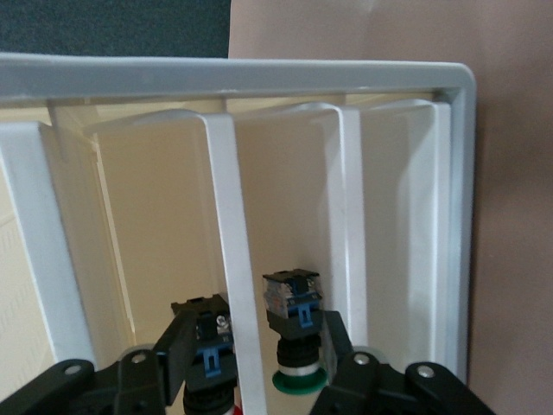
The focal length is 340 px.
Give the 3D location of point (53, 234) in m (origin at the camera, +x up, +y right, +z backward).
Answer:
(-0.008, -0.076, -0.111)

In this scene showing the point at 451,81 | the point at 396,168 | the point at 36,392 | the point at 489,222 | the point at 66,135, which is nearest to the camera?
the point at 36,392

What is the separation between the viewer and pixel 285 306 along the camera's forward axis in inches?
8.56

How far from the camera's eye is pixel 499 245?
0.658 ft

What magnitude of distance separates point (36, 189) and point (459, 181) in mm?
208

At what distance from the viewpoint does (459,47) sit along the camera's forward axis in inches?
8.16

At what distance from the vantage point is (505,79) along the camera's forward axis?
18.6 centimetres

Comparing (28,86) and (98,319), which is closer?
(28,86)

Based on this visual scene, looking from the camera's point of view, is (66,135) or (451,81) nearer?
(66,135)

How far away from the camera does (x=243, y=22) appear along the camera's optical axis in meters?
0.497

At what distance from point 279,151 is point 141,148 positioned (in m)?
0.117

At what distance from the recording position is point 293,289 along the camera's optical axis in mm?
221

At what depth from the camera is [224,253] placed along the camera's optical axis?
0.471 feet

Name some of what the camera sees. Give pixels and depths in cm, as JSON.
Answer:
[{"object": "green-capped button", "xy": [294, 319], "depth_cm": 21.9}]

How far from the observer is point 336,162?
0.173m

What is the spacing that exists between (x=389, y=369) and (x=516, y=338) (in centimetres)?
13.4

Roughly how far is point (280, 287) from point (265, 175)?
8.0 centimetres

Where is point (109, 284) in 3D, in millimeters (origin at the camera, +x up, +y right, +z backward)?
(-45, -103, -202)
